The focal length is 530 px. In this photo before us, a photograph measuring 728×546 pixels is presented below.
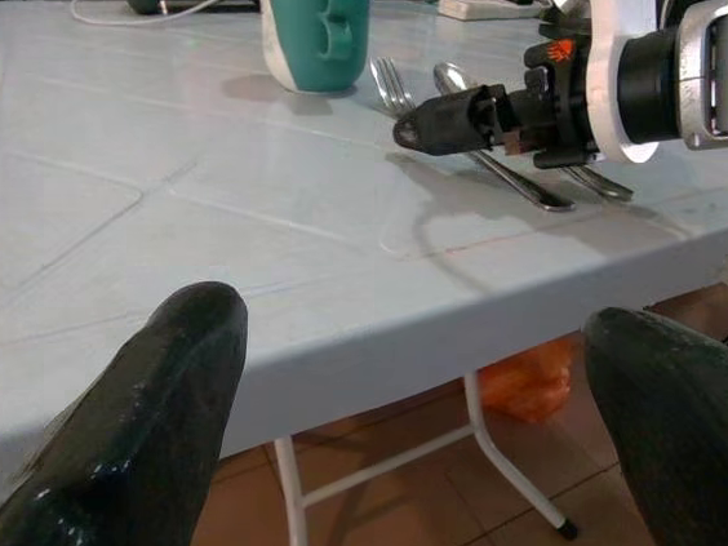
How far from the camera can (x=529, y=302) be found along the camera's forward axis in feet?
0.696

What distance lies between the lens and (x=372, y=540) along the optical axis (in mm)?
857

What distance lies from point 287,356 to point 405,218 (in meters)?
0.105

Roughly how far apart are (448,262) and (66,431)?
0.576 ft

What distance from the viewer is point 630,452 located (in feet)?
0.266

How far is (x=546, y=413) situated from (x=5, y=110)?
995 millimetres

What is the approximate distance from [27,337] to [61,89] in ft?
0.958

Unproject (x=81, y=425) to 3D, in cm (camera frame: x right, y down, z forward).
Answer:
(-3.2, 1.8, 6.1)

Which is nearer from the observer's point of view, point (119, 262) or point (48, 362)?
point (48, 362)

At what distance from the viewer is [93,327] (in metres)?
0.176

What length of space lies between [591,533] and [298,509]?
1.652 feet

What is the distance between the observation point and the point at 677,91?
20.5 centimetres

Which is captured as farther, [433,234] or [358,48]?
[358,48]

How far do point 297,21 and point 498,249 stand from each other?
0.226m

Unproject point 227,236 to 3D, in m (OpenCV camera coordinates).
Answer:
(-0.058, -0.015, 0.228)

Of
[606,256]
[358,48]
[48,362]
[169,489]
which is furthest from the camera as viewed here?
[358,48]

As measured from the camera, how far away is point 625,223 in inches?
10.04

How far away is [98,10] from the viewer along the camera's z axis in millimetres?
657

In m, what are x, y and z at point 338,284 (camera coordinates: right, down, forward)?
(-0.010, 0.004, 0.203)

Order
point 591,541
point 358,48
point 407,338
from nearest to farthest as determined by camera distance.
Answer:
point 407,338 < point 358,48 < point 591,541

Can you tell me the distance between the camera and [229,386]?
0.092m

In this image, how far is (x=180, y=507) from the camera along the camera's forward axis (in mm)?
70

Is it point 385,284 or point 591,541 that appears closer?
point 385,284
